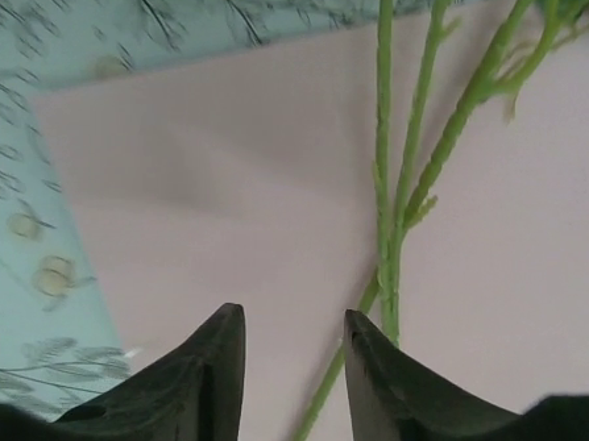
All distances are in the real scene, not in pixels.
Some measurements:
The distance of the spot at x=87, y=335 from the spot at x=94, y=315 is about 0.8 centimetres.
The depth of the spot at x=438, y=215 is 19.7 centimetres.
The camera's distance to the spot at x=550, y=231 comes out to 21.2 centimetres.
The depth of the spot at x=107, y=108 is 15.9 centimetres.
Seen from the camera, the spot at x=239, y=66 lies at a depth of 16.7 centimetres.
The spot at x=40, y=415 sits 17.5 centimetres from the camera.
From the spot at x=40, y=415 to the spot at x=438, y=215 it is 16.1 centimetres.
